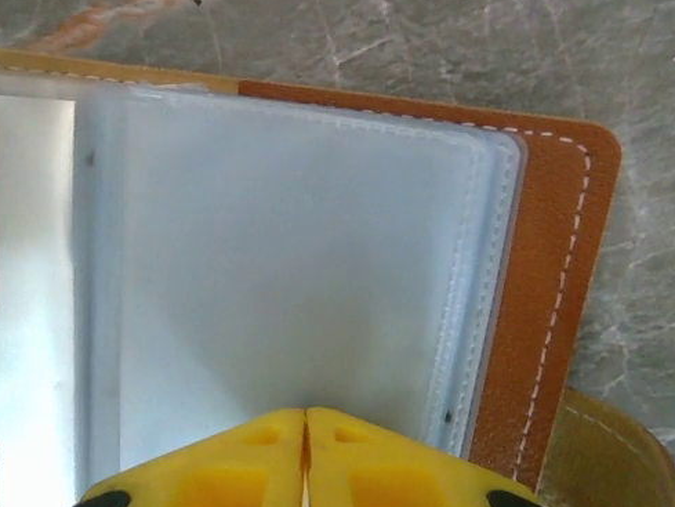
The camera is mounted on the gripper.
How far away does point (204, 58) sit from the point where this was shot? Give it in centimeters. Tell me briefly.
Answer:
Depth: 9.0 centimeters.
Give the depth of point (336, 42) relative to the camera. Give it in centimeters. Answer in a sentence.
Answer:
It's roughly 8.5 centimeters from the lens.
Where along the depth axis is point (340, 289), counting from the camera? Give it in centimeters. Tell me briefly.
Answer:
Roughly 8.5 centimeters from the viewpoint.
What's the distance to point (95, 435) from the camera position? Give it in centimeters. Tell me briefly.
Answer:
9.8 centimeters.
